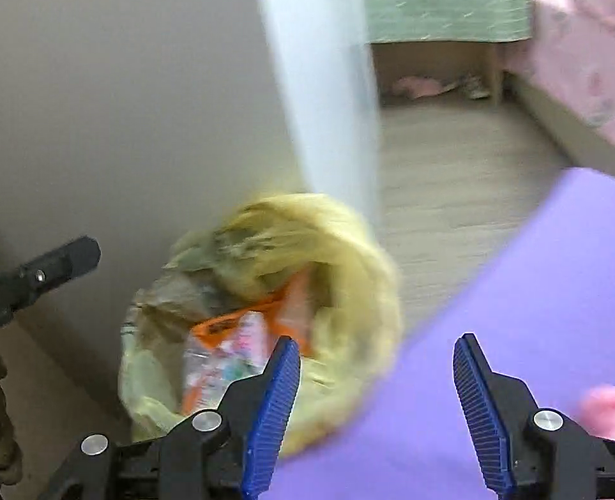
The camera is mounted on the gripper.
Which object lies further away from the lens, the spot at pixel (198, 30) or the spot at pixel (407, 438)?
spot at pixel (198, 30)
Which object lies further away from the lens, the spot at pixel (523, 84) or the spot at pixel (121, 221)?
spot at pixel (523, 84)
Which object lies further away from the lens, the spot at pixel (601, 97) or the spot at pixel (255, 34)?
spot at pixel (601, 97)
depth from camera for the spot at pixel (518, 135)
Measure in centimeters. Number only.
139.1
